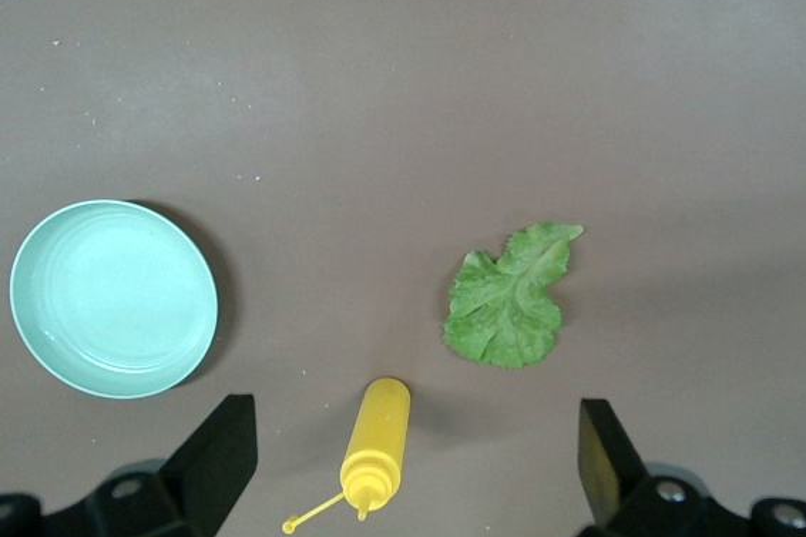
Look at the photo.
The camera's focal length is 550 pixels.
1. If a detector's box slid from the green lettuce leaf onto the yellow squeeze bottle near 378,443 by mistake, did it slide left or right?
left
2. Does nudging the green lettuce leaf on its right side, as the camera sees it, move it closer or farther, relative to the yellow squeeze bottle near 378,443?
closer
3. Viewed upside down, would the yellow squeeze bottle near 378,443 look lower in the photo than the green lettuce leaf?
no
